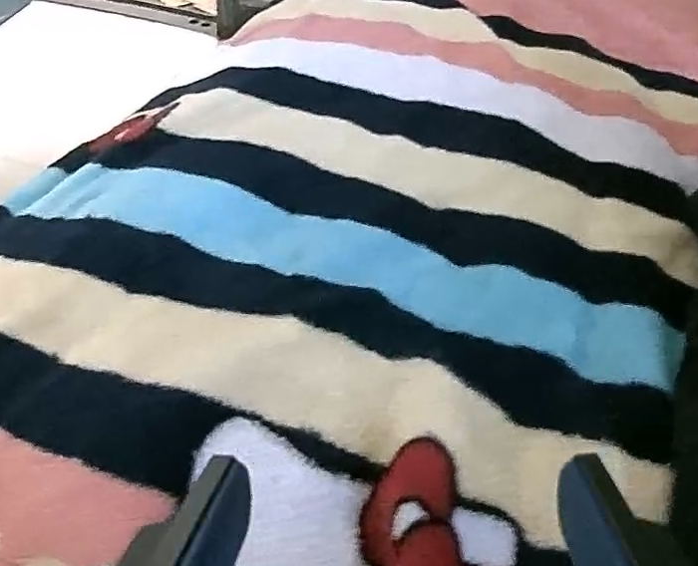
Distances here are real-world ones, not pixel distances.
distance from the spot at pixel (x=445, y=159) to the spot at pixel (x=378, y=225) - 0.069m.
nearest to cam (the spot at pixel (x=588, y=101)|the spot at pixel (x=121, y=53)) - The spot at pixel (x=588, y=101).
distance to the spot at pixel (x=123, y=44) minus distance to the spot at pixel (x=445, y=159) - 1.046m.
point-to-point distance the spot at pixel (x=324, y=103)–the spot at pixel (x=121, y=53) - 1.216m.
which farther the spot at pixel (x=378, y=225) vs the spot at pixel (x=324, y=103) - The spot at pixel (x=324, y=103).
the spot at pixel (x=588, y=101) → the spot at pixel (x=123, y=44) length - 1.329m.
